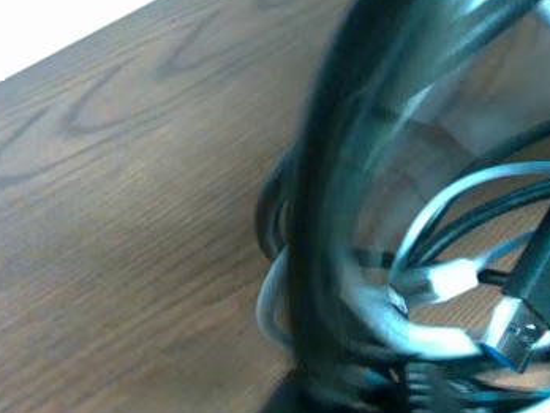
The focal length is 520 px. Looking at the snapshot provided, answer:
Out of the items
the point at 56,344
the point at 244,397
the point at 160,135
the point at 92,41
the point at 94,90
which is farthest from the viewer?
the point at 92,41

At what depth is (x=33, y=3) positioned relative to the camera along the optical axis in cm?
52.8

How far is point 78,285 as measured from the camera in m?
0.426

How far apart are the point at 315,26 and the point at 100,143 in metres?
0.247

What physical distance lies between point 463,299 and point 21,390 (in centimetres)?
32.4

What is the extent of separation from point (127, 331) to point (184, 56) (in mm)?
288

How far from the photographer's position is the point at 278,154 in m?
0.470

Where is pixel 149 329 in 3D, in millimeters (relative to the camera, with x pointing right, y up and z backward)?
(-90, -91, -398)

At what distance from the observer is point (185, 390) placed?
14.61 inches

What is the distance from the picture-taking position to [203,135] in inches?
19.35

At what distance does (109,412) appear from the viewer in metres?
0.371

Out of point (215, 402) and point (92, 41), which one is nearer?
point (215, 402)

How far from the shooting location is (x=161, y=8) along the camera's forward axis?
1.938 feet

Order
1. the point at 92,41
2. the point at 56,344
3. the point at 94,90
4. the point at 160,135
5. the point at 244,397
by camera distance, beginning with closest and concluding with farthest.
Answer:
the point at 244,397
the point at 56,344
the point at 160,135
the point at 94,90
the point at 92,41

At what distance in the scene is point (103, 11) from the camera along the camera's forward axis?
1.884 ft

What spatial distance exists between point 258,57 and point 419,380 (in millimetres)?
490

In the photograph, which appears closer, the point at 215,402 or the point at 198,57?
the point at 215,402

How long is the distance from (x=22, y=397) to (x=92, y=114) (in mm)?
256

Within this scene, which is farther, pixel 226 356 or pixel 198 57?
pixel 198 57

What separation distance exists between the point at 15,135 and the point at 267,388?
1.102 feet

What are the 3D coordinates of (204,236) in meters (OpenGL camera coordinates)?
(-0.055, -0.025, -0.435)

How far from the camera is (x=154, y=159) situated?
48.3 cm

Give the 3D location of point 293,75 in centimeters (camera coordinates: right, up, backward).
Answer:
(2.0, 13.1, -52.0)
